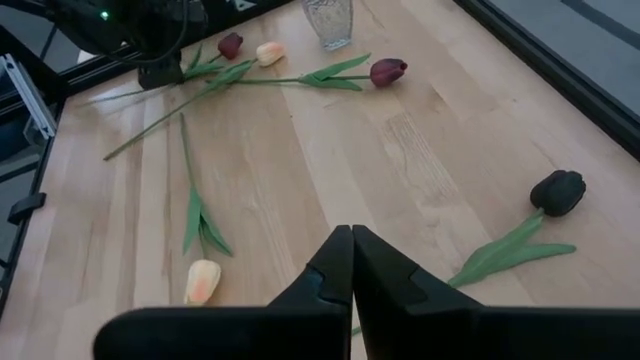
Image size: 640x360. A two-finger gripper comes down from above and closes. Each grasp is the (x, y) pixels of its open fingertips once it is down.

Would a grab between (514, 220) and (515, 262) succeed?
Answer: No

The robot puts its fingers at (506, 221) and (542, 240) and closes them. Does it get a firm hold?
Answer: Yes

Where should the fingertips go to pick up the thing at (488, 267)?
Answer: [[481, 229], [498, 291]]

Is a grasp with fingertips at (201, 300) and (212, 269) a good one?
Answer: No

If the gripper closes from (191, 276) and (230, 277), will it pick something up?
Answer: Yes

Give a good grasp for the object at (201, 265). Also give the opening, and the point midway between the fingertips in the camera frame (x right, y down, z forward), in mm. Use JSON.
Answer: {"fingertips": [[190, 328], [221, 245]], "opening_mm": 89, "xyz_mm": [-122, 108, 341]}

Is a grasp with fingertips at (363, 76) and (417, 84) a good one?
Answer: No

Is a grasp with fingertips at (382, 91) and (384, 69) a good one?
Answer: Yes

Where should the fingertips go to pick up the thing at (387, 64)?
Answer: [[361, 87], [417, 72]]

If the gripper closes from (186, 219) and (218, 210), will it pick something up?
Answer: Yes

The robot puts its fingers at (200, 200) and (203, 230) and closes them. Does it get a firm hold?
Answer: No

